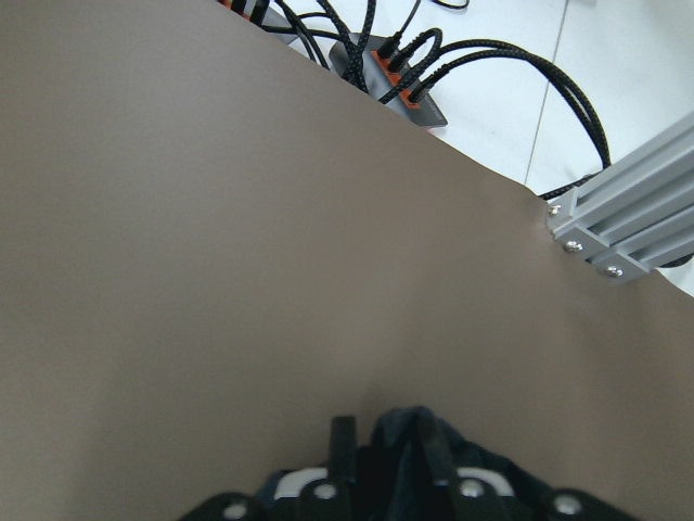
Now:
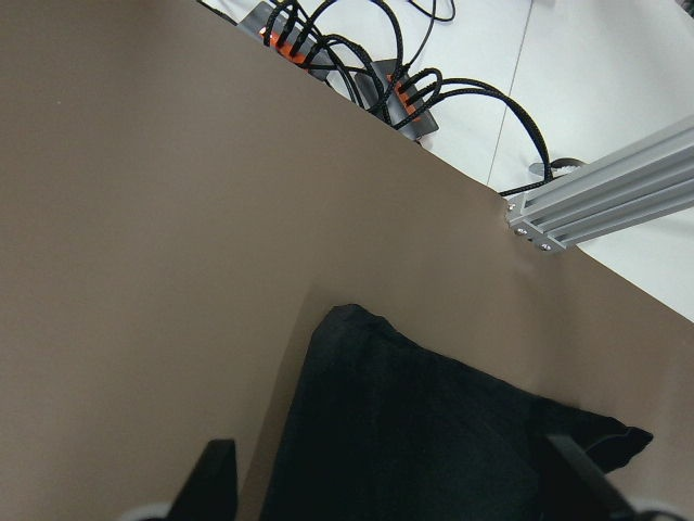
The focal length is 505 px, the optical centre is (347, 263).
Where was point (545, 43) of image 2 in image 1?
[588, 43]
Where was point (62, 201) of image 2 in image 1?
out of view
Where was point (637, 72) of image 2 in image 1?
out of view
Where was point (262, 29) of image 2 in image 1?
out of view
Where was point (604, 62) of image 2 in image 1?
[665, 68]
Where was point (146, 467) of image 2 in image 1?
out of view
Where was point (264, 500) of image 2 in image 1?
out of view
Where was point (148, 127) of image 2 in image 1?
out of view
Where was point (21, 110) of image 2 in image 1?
out of view
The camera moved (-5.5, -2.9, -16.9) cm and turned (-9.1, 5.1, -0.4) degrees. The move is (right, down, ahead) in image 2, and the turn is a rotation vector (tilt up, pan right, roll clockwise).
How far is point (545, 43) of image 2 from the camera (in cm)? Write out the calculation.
In image 1: (588, 43)
Lens distortion: small
Without the rotation = (588, 43) rotated by (9.1, -5.1, 0.4) degrees = (555, -47)
Shift in y = -47 - 43 = -90 px
Pixels from centre = -47 - 263 = -310 px
Depth = (focal length × move down - pixels from centre × move ahead) / shift = (505 × (-2.9) - (-310) × (-16.9)) / (-90) = (-1464.5 - 5239) / (-90) = -6703.5 / (-90) = 74.5 cm
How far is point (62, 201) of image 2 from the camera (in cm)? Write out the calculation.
In image 1: out of view, so can't triangulate
Estimated depth ≈ 32.7 cm
